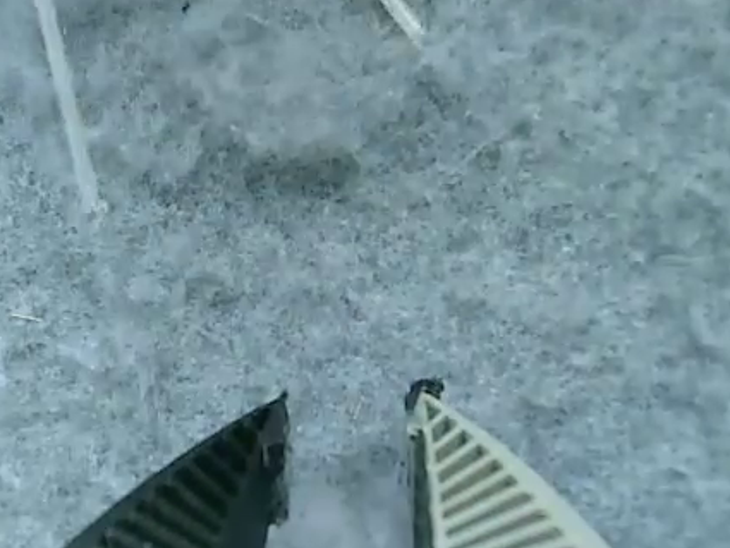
Between the surface at (541, 545) and the surface at (540, 191), the greater distance from the camera belongs to the surface at (540, 191).
The surface at (490, 220) sits 13.2 cm from the camera.
From the viewpoint of this photo, the surface at (660, 81) is 12.8 cm away.
The surface at (665, 145) lies at roughly 12.8 cm from the camera.
Measured point to point, the surface at (660, 81) and the surface at (653, 284) are 3.2 cm apart.
The camera sees the surface at (449, 421) at a depth of 12.2 cm.
Measured in 3D, the distance from the surface at (541, 545) to the surface at (665, 145) is 6.8 cm.
